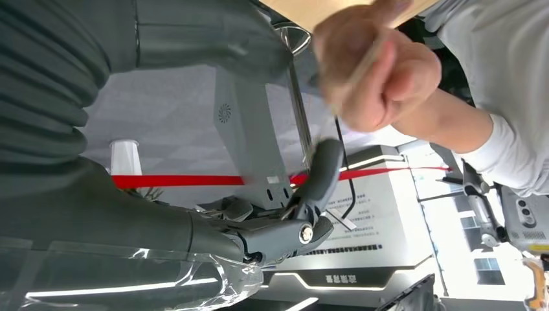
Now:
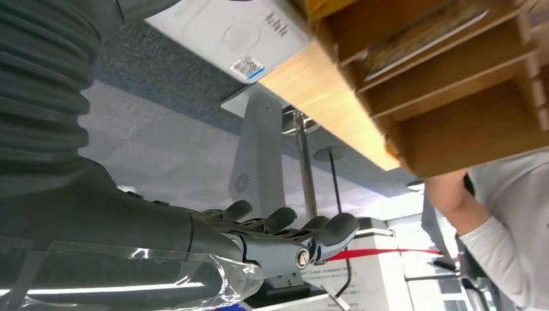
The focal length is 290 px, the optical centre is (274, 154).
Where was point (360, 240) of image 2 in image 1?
[371, 168]
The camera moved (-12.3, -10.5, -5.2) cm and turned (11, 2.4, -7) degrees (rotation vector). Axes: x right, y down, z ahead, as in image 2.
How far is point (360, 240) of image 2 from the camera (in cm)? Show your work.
Same point in image 1: (371, 168)
Lens distortion: small
Without the rotation = (371, 168) rotated by (-11, -2.4, 7) degrees = (355, 236)
Disparity in x = 355 − 360 = -5 px, too small to triangulate
Depth ≈ 620.9 cm
